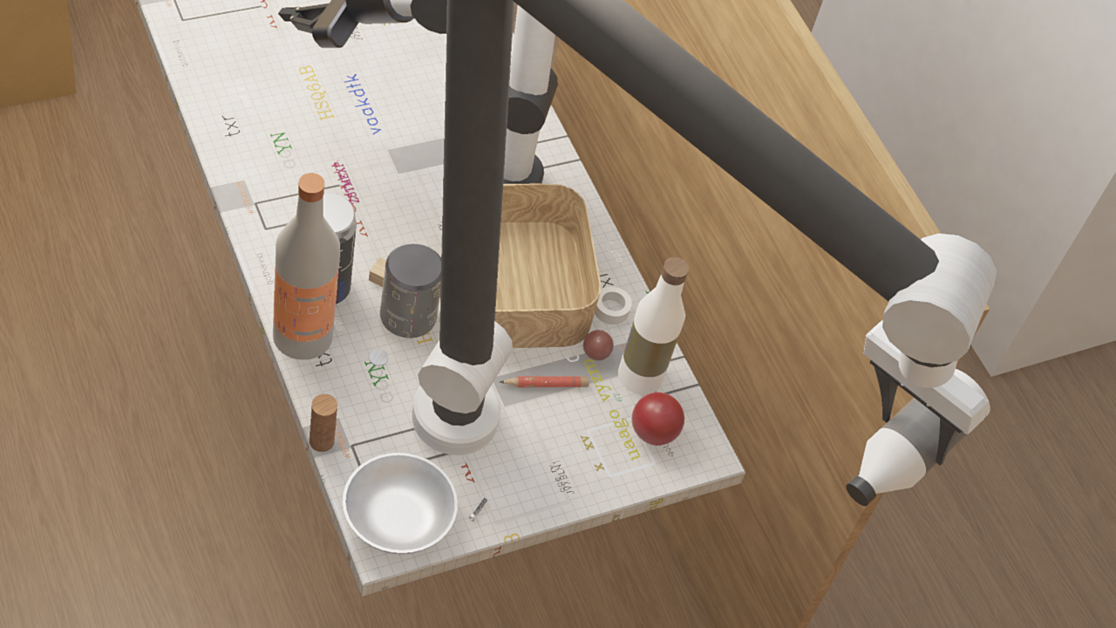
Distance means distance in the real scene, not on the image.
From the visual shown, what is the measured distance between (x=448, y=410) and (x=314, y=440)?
16.6 centimetres

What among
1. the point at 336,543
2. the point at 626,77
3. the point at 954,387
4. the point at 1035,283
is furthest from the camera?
the point at 1035,283

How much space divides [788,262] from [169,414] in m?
1.240

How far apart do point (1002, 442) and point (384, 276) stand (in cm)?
161.9

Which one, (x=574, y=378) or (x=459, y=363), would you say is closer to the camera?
(x=459, y=363)

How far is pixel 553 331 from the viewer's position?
229.8 cm

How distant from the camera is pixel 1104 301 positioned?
344.0 centimetres

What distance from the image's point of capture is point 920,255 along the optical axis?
163.5cm

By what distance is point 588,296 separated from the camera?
235.8cm

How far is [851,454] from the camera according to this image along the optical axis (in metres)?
2.495

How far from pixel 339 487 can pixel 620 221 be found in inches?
41.23

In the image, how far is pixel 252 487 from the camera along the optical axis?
10.284ft

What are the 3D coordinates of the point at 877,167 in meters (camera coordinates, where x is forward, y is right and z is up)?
(2.254, 0.402, 0.184)

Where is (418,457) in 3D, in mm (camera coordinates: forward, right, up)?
(2157, -168, -173)

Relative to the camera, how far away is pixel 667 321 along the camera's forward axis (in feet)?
7.171

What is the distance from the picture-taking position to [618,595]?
3116 mm

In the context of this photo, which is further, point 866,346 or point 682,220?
point 682,220
